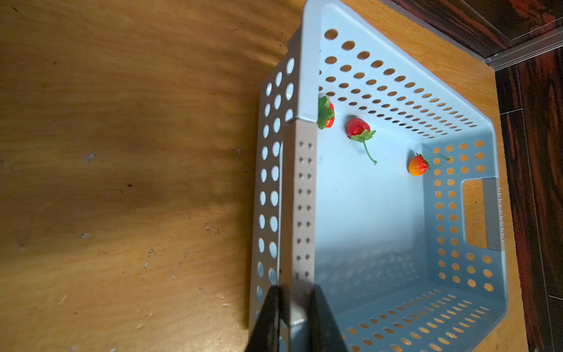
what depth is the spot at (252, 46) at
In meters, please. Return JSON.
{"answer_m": 0.182}

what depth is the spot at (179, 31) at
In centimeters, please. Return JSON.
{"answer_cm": 15.3}

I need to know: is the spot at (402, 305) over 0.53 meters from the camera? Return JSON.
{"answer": false}

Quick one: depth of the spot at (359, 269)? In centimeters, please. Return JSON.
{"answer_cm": 22.0}

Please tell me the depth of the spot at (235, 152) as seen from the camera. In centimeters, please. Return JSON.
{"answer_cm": 16.7}

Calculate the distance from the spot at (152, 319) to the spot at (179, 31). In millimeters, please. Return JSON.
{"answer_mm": 184}

